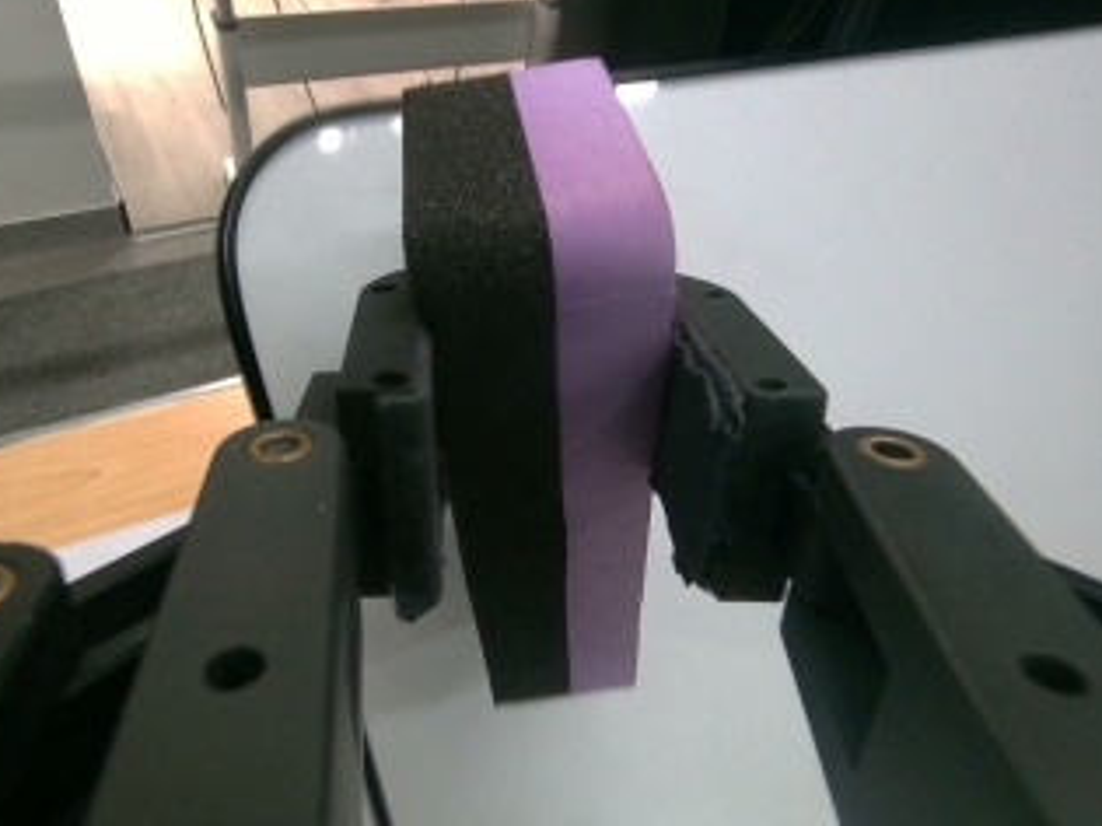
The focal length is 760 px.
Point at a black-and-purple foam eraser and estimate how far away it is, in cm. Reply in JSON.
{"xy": [537, 204], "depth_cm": 9.4}
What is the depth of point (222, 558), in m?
0.062
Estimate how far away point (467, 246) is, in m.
0.093
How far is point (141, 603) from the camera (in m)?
0.074
